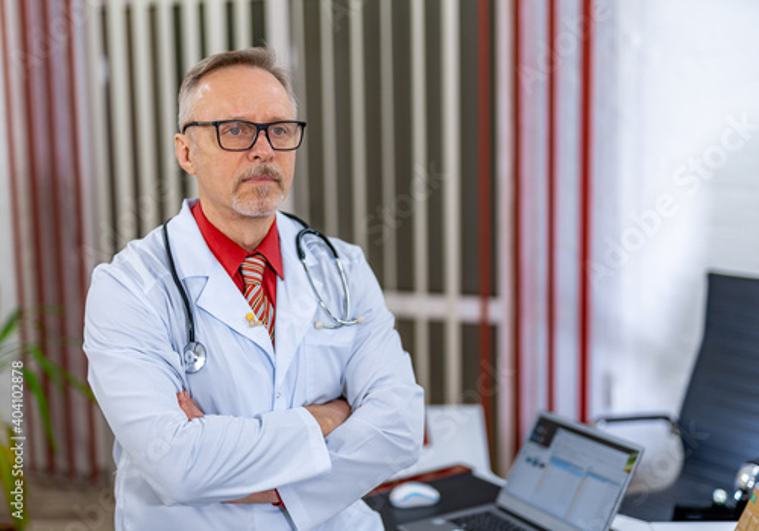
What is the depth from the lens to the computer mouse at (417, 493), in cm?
184.1
